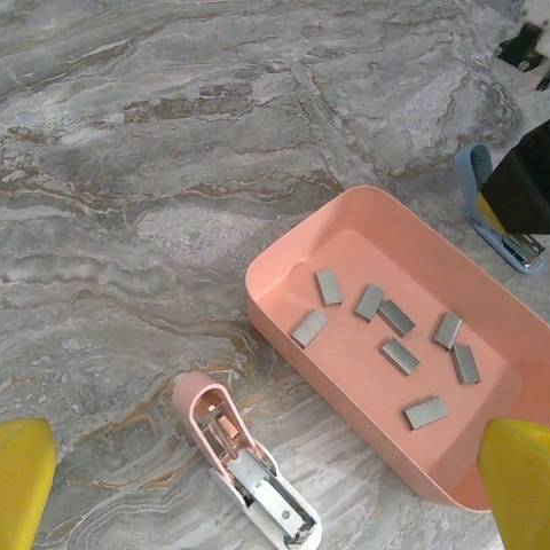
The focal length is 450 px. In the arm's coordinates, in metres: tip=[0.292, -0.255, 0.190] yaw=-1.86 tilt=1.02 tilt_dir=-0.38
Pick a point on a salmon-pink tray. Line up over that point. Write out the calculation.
Salmon-pink tray: at (277, 298)
Going straight down, the gripper lands at: (221, 515)
Offset right in the picture ≈ 0.031 m
Offset up in the picture ≈ 0.131 m
Picture right, in the arm's axes = (cos(yaw), sin(yaw)) = (cos(-1.86), sin(-1.86)) = (-0.285, -0.958)
Picture up, in the arm's axes = (-sin(yaw), cos(yaw)) = (0.958, -0.285)
Move = offset right × picture right + offset up × picture up = 0.031 × (-0.285, -0.958) + 0.131 × (0.958, -0.285) = (0.117, -0.067) m
New position = tip + move = (0.292, -0.255) + (0.117, -0.067) = (0.409, -0.322) m
Length of the move = √(0.117² + (-0.067)²) = 0.135 m
Lined up before the move (within 0.02 m)? 0.135 ≥ 0.02, so no
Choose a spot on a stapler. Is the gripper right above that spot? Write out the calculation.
Stapler: at (521, 251)
Going straight down, the gripper lands at: (221, 515)
Offset right in the picture ≈ 0.222 m
Offset up in the picture ≈ 0.183 m
Picture right, in the arm's axes = (cos(yaw), sin(yaw)) = (cos(-1.86), sin(-1.86)) = (-0.285, -0.958)
Picture up, in the arm's axes = (-sin(yaw), cos(yaw)) = (0.958, -0.285)
Move = offset right × picture right + offset up × picture up = 0.222 × (-0.285, -0.958) + 0.183 × (0.958, -0.285) = (0.112, -0.265) m
New position = tip + move = (0.292, -0.255) + (0.112, -0.265) = (0.404, -0.520) m
Length of the move = √(0.112² + (-0.265)²) = 0.288 m
Lined up (within 0.02 m)? 0.288 ≥ 0.02, so no
